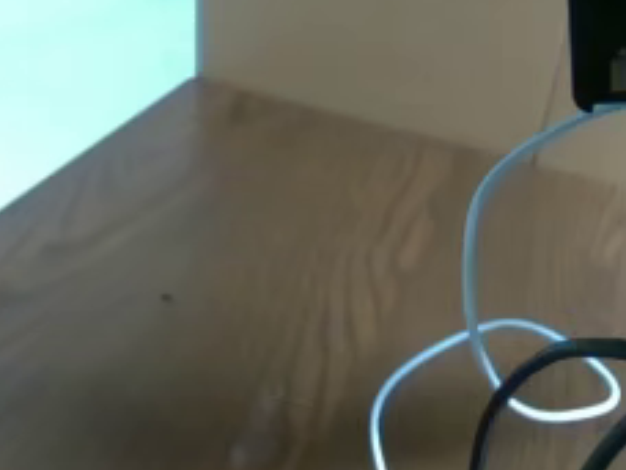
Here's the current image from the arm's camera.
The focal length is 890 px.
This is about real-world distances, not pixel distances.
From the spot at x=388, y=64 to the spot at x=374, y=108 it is 5.6 centimeters.
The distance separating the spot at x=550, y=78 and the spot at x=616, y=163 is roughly 12.4 centimeters.
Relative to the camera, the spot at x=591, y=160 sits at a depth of 98.4 centimeters.
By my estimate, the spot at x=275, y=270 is 77.5 centimeters from the camera.
